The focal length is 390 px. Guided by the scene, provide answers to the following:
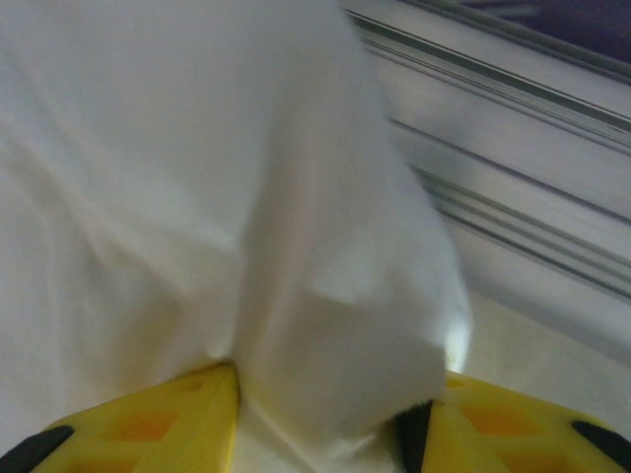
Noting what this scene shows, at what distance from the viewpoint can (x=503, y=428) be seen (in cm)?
6.8

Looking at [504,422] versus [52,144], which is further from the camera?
[52,144]

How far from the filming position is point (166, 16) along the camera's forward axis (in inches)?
4.36

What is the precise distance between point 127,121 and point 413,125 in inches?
3.28

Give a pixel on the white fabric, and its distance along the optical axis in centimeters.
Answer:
[217, 197], 10.8 centimeters

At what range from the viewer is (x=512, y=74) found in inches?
3.82

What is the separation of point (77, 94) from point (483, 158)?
0.120 meters

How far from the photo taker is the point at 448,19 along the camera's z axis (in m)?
0.102

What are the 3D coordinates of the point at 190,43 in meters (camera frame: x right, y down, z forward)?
(-0.034, -0.055, 0.110)

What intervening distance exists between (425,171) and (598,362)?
0.062 m

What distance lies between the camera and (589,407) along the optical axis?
0.096 m

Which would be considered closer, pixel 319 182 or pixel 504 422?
pixel 504 422

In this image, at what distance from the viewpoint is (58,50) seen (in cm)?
11.8

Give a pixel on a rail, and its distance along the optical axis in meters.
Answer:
[512, 167], 0.094 meters

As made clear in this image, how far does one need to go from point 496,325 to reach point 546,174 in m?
0.039

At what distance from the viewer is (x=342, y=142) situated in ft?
0.323

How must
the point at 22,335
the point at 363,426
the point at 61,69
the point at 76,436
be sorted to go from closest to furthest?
the point at 76,436, the point at 363,426, the point at 61,69, the point at 22,335

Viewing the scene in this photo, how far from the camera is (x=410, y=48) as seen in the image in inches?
3.98

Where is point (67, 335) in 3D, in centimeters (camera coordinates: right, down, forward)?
(-8.1, 3.3, 12.9)
